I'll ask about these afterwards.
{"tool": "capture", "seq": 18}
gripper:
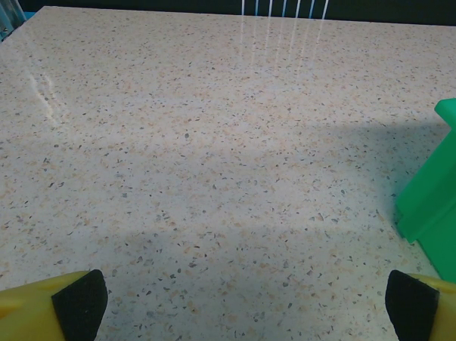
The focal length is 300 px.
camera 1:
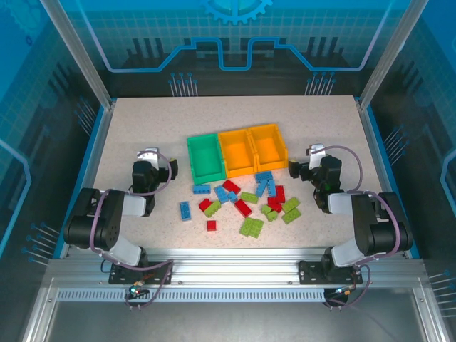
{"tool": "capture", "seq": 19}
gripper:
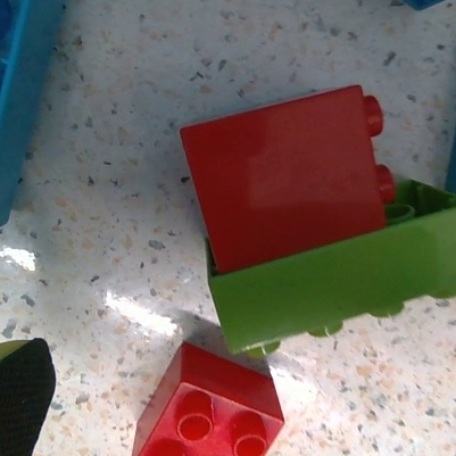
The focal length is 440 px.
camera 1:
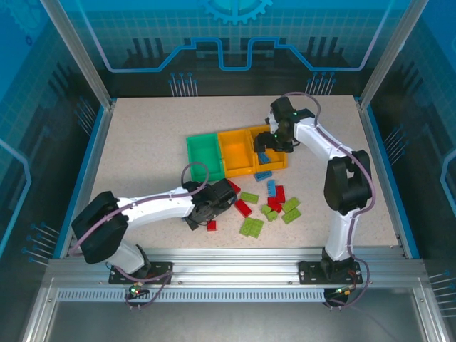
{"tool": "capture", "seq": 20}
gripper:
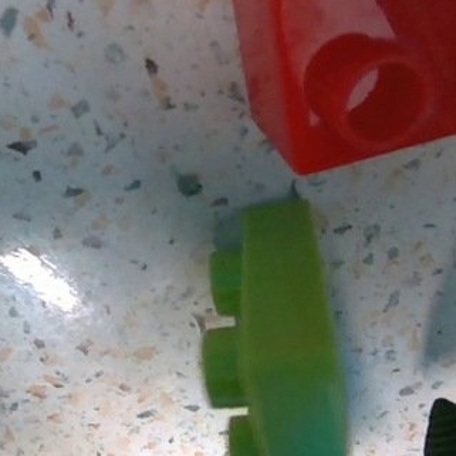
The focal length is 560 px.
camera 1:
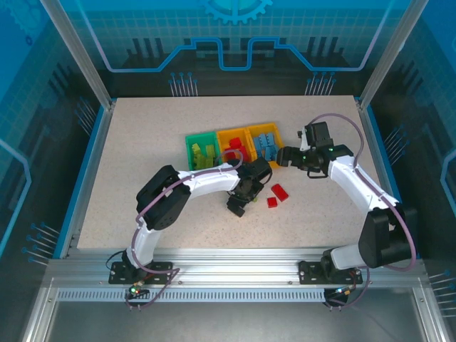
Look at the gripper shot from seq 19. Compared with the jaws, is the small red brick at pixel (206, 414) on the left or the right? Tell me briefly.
Left, no doubt.
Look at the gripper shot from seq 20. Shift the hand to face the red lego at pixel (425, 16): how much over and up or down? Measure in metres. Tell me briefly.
Approximately 0.021 m right and 0.067 m up.
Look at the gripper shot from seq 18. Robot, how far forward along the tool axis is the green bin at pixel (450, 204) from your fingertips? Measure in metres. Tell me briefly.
0.058 m in the pointing direction.
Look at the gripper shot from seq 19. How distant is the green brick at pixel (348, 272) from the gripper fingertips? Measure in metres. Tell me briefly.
roughly 0.027 m
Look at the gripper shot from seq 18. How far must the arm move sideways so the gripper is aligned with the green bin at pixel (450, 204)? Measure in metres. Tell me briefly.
Just about 0.101 m right.
